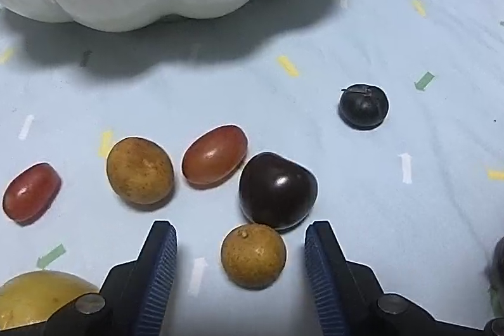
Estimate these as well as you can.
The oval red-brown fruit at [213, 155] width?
Looks like 20 millimetres.
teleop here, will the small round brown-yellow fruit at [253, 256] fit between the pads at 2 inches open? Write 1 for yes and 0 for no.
1
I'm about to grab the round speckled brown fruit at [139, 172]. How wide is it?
It's about 26 millimetres across.
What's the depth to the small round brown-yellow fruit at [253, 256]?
I'd say 121 millimetres.
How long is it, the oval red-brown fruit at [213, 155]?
Looks like 30 millimetres.
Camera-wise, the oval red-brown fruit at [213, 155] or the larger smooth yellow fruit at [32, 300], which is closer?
Closer: the larger smooth yellow fruit
